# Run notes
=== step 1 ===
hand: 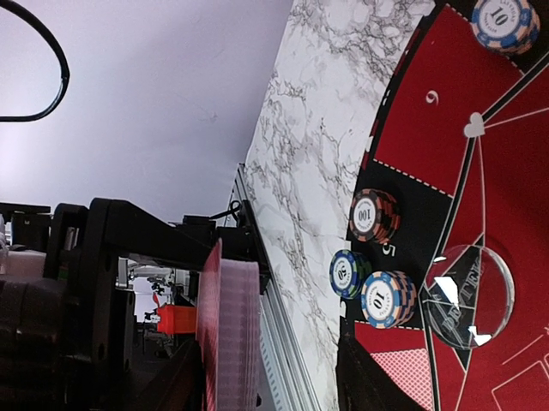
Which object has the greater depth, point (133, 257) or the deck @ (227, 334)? Point (133, 257) is the more distant one.
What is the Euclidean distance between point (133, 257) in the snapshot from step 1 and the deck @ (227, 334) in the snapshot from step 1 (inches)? It comes to 2.5 in.
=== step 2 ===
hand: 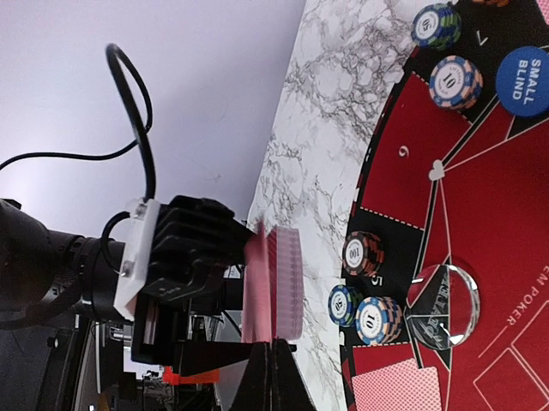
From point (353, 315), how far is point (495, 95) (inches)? It comes to 8.5 in.
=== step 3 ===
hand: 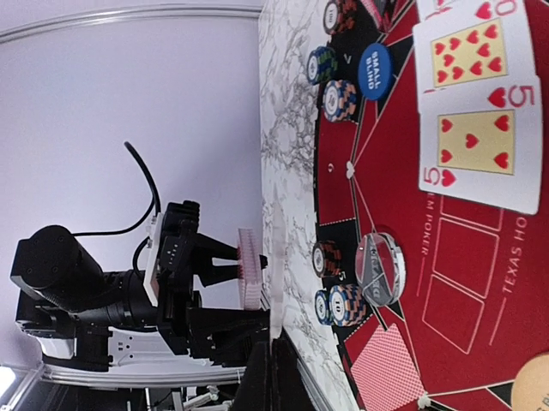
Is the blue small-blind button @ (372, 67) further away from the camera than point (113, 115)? nope
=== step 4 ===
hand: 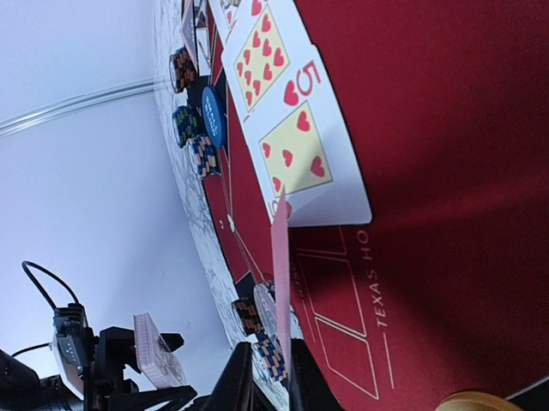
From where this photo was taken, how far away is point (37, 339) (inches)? 21.5 in.
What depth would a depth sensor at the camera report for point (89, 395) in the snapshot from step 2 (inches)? Maybe 114.4 in.
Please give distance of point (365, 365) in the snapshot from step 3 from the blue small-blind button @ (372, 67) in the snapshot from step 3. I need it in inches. That's roughly 10.5 in.
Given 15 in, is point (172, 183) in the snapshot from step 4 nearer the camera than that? nope
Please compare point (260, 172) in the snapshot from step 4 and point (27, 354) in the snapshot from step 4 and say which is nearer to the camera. Point (260, 172) in the snapshot from step 4 is closer.
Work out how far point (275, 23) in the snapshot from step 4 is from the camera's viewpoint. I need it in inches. The depth is 4.2 in.
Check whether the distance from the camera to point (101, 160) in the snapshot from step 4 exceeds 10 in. yep
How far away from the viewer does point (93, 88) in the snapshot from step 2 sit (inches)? Looks like 20.4 in.
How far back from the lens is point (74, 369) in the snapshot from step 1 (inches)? I'd estimate 3.6 in.
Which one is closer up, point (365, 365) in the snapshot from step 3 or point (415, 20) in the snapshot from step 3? point (415, 20) in the snapshot from step 3
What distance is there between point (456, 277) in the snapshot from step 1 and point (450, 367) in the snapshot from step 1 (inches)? Just about 2.3 in.
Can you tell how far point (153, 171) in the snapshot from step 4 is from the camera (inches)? Looks like 27.4 in.
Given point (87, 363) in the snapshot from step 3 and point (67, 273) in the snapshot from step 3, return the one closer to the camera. Pretty sure it's point (67, 273) in the snapshot from step 3.
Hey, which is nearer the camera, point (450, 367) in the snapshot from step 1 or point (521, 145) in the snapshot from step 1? Going with point (521, 145) in the snapshot from step 1.
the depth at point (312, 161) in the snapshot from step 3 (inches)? The depth is 14.8 in.
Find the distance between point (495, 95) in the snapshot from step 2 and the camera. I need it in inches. 5.8 in.
